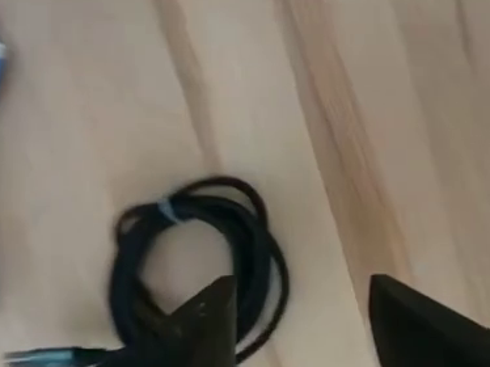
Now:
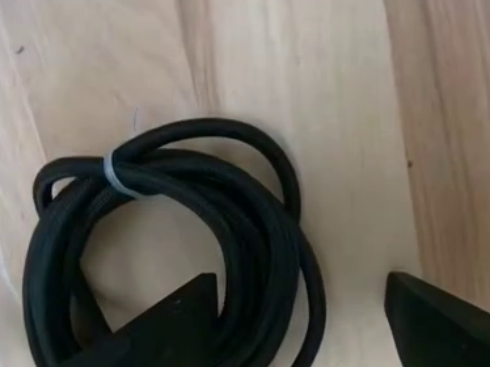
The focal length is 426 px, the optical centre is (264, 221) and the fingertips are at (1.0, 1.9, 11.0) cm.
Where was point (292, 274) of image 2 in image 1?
[266, 260]
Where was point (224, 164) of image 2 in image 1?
[225, 200]
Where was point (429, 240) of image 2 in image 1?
[343, 231]
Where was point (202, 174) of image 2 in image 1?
[213, 206]
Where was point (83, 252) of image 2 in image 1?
[139, 264]
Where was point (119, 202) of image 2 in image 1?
[164, 227]
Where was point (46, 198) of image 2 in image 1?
[119, 233]
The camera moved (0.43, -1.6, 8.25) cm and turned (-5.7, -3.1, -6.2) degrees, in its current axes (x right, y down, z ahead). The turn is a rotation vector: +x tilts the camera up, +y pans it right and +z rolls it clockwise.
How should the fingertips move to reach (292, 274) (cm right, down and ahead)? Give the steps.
Same point in image 1: (266, 260)
Lens distortion: small
Corrected for the turn = (266, 260) rotated by (5.7, 3.1, 6.2) degrees = (287, 219)
Parallax in y = 219 - 274 = -55 px
Pixels from centre = 219 - 221 = -2 px
Depth = (focal length * move down - pixels from centre * move ahead) / parallax = (426 * (-1.6) - (-2) * 8.25) / (-55) = (-681.6 - (-16.5)) / (-55) = -665.1 / (-55) = 12.1 cm
Right of the camera = (x - centre x) * depth / focal length = (292 - 264) * 12.1 / 426 = 0.8 cm
Down from the camera = (y - centre y) * depth / focal length = (274 - 221) * 12.1 / 426 = 1.5 cm
From the fingertips = (right, down, depth) - fingertips = (0.8, 1.5, 12.1) - (1.0, 1.9, 11.0) = (-0.2, -0.4, 1.1) cm
Would the fingertips close on that exact spot? maybe
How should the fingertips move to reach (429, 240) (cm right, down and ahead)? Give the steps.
Same point in image 1: (343, 231)
Lens distortion: small
Corrected for the turn = (343, 231) rotated by (5.7, 3.1, 6.2) degrees = (368, 198)
Parallax in x = 368 - 429 = -61 px
Pixels from centre = 368 - 264 = 104 px
Depth = (focal length * move right - pixels from centre * move ahead) / parallax = (426 * 0.43 - 104 * 8.25) / (-61) = (183.18 - 858) / (-61) = -674.82 / (-61) = 11.1 cm
Right of the camera = (x - centre x) * depth / focal length = (429 - 264) * 11.1 / 426 = 4.3 cm
Down from the camera = (y - centre y) * depth / focal length = (240 - 221) * 11.1 / 426 = 0.5 cm
From the fingertips = (right, down, depth) - fingertips = (4.3, 0.5, 11.1) - (1.0, 1.9, 11.0) = (3.3, -1.4, 0.1) cm
Would the fingertips close on that exact spot? maybe
